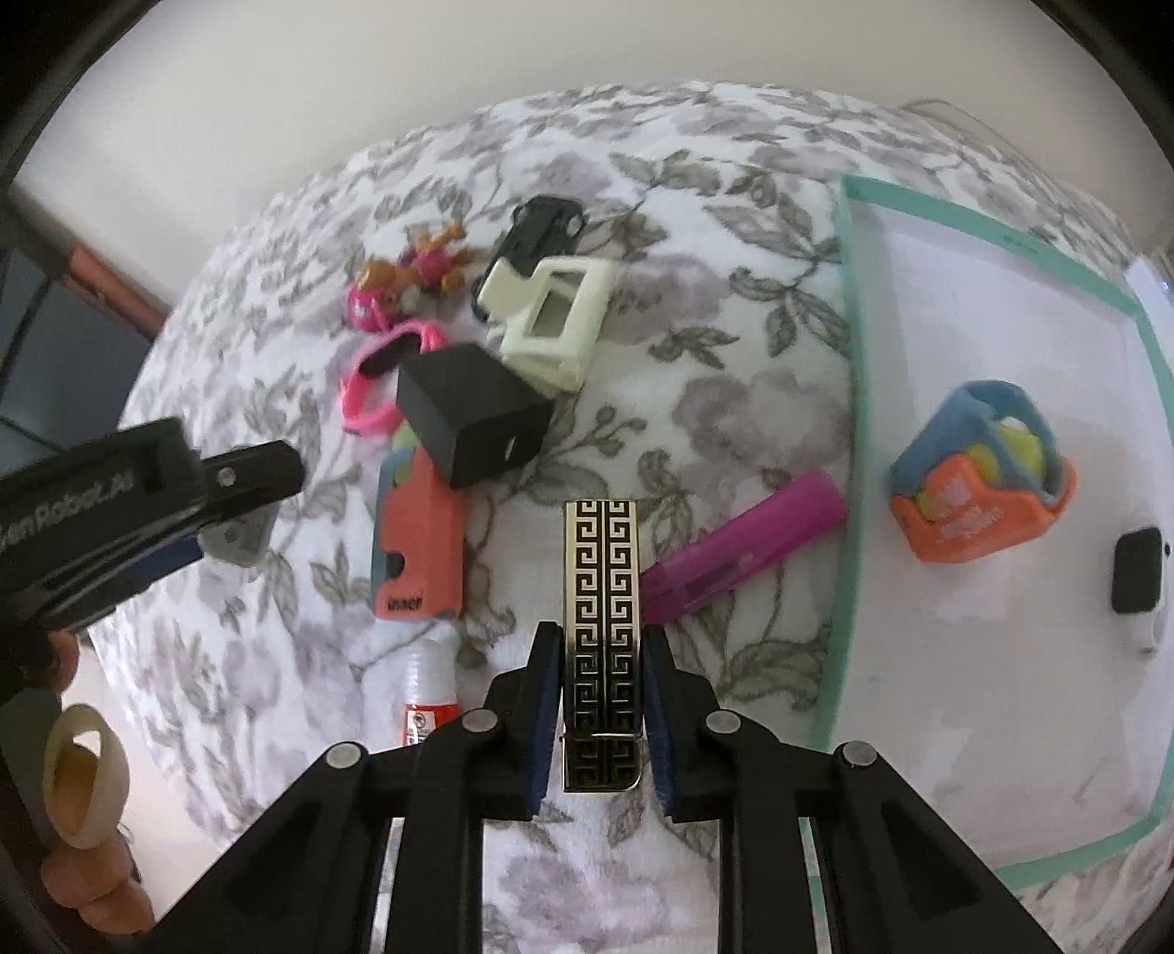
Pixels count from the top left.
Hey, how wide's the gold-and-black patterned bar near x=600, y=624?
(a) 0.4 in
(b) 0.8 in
(b)
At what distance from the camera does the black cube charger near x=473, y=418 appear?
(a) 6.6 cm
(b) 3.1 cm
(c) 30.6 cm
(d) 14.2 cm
(d)
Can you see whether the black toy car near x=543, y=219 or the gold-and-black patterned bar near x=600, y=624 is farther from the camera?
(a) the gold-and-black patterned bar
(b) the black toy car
(b)
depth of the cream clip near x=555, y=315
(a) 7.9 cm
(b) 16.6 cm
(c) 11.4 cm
(b)
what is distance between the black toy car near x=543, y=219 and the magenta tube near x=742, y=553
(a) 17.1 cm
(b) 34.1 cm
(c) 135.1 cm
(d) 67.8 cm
(a)
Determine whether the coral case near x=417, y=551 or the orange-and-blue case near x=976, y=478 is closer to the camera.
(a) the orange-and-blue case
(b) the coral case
(a)
